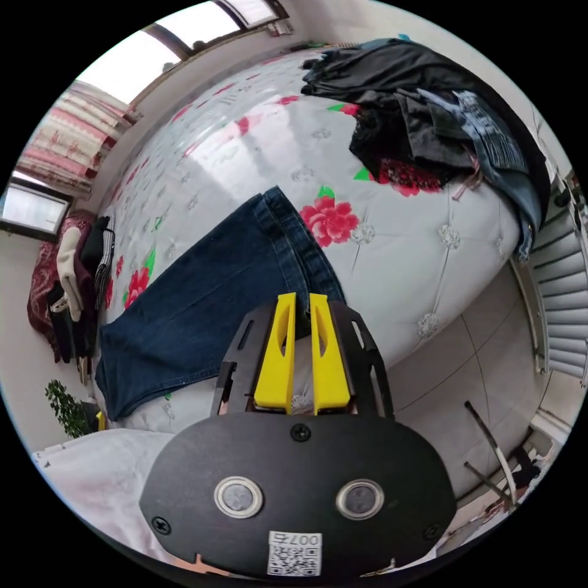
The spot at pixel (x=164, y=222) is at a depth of 325 mm.
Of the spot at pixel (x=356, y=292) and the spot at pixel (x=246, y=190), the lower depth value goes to the spot at pixel (x=356, y=292).
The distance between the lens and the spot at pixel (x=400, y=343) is 173 mm.
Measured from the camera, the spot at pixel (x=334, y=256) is 204 mm away.
